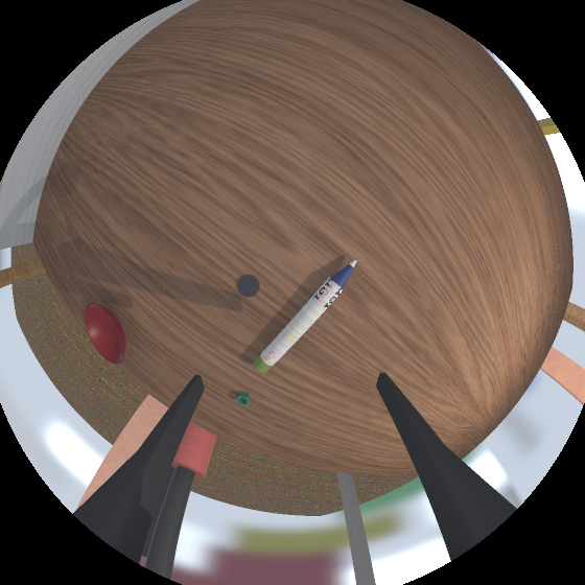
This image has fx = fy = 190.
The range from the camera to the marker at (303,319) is 16.0 cm.
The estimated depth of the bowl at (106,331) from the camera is 17.5 cm.
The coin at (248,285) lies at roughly 16.5 cm from the camera.
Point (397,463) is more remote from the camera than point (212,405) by 8.5 cm.
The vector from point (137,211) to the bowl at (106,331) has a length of 17.0 cm.
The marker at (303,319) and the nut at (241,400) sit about 13.3 cm from each other.
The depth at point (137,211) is 14.3 cm.
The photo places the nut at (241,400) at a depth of 20.1 cm.
